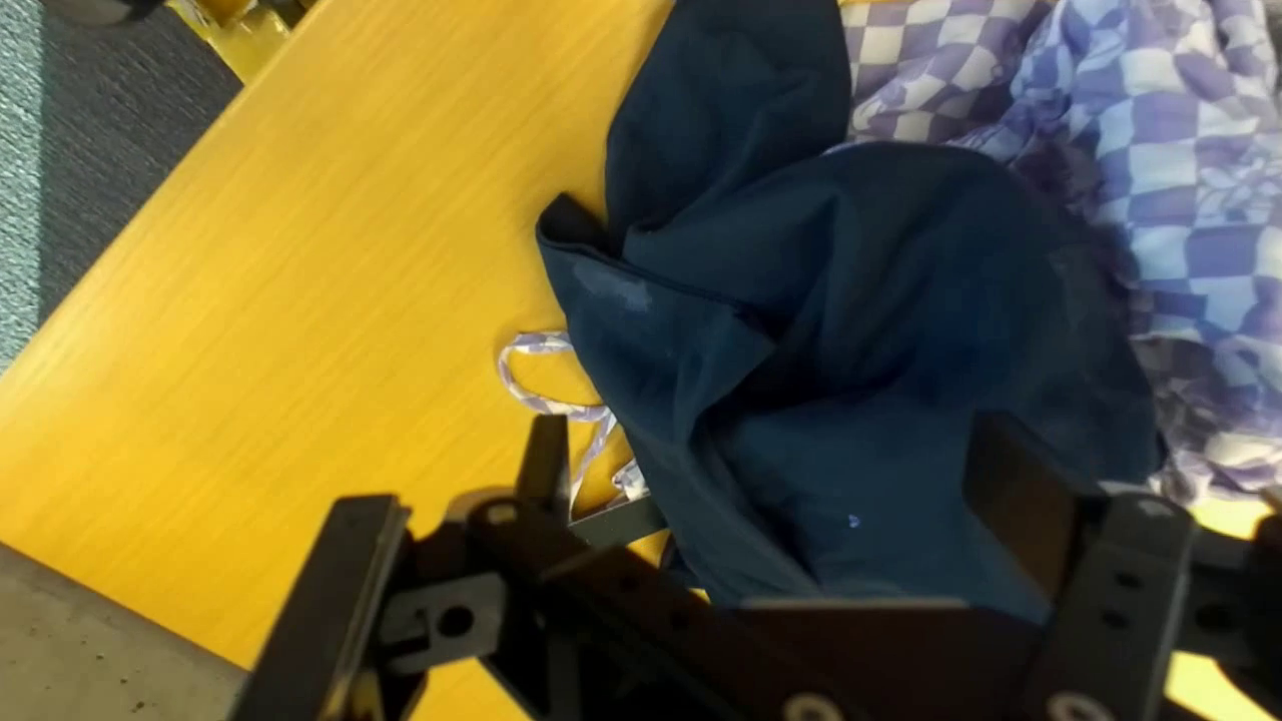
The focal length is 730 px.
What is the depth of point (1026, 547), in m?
0.137
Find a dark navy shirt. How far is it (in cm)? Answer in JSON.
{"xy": [861, 341], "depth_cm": 25.2}
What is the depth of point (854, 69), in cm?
28.2
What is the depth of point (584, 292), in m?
0.303
